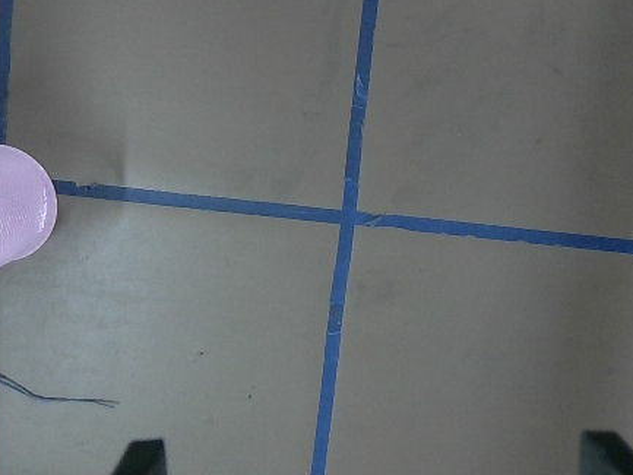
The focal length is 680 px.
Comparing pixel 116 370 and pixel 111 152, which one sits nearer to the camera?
pixel 111 152

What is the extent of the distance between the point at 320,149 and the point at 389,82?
0.213 ft

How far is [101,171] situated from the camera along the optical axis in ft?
1.543

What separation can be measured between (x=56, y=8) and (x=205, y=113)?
12.1cm

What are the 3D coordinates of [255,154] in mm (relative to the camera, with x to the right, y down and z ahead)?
(-42, -58, 467)

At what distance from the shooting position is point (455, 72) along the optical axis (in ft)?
1.490

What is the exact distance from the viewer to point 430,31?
44.9 cm

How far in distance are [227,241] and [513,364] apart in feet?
0.731

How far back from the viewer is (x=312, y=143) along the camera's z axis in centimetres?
46.5

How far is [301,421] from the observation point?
50.3cm

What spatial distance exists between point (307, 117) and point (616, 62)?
0.692 ft

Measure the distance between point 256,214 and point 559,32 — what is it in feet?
0.782

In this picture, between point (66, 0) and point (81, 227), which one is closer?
point (66, 0)

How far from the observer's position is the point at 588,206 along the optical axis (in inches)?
18.51

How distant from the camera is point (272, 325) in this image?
48.9 centimetres

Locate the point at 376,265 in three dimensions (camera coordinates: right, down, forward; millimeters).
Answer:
(42, 19, 480)

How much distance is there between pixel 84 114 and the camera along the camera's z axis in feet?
1.519

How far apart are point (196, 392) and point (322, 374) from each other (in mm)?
92

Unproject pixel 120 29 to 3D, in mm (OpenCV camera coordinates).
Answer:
(-132, -140, 452)

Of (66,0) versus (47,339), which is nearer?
(66,0)

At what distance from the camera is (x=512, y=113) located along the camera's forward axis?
1.505ft
